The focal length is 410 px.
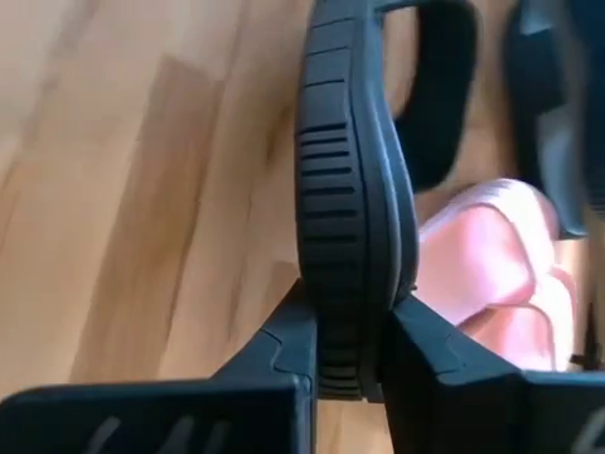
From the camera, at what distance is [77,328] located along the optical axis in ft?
0.694

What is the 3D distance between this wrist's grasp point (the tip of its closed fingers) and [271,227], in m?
0.169

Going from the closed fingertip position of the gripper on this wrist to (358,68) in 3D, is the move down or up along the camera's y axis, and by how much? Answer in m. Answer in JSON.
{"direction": "up", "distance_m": 0.057}

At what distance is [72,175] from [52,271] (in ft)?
0.164

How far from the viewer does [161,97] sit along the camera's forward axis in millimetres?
237

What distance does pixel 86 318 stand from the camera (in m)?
0.214

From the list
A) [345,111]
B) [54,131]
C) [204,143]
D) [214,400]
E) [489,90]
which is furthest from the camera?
[489,90]

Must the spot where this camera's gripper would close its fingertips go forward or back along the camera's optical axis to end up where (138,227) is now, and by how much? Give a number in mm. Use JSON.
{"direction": "forward", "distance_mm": 120}

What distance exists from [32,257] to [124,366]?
7.4 cm

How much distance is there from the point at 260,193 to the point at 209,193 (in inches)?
1.36

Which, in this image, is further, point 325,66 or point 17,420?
point 325,66

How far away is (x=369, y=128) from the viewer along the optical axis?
0.091 metres

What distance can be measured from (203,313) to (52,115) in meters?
0.134

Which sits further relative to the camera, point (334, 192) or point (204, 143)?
point (204, 143)

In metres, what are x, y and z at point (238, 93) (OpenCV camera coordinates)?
(-0.041, -0.086, 0.264)

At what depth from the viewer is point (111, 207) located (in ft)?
0.727

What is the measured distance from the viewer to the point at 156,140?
0.772 feet

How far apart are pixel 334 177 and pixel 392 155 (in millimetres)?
14

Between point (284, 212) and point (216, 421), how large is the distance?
246 mm

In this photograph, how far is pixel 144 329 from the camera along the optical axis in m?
0.229

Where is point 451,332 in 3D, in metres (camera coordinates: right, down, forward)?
(0.027, 0.019, 0.074)

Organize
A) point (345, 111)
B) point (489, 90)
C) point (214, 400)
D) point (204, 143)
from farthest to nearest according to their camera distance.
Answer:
point (489, 90) → point (204, 143) → point (345, 111) → point (214, 400)

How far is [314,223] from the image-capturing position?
8.7 cm

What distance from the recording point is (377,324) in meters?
0.086

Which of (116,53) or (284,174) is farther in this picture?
(284,174)

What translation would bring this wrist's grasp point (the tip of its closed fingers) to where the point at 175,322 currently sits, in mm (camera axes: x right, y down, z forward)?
(-87, 37, 129)

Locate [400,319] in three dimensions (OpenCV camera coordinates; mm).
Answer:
(19, 18, 80)
